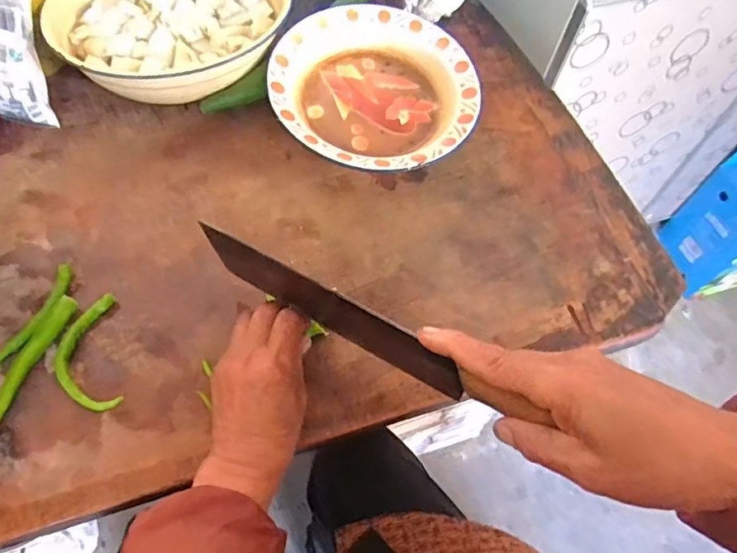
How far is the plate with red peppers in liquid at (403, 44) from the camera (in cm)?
55.6
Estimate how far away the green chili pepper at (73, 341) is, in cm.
43.2
